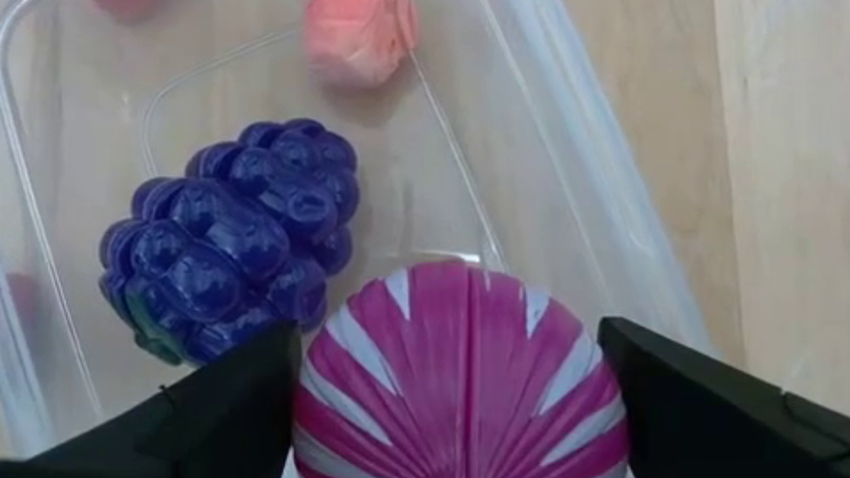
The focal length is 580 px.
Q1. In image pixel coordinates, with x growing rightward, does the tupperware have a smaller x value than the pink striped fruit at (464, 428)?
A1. Yes

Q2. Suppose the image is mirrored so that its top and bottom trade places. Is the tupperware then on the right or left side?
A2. Left

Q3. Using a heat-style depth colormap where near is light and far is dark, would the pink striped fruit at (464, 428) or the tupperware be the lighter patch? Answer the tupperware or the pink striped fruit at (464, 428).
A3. The pink striped fruit

